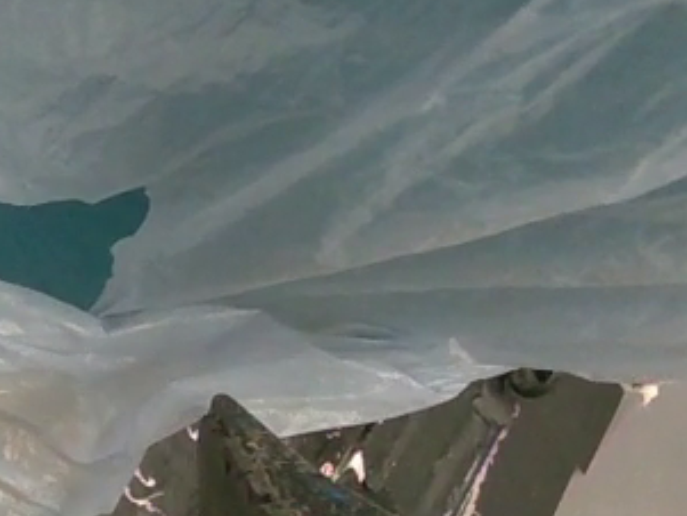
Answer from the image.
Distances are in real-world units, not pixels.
direct distance point 370,494–point 489,398: 98mm
depth of point 583,407: 559mm
point 297,464 depth value: 111mm
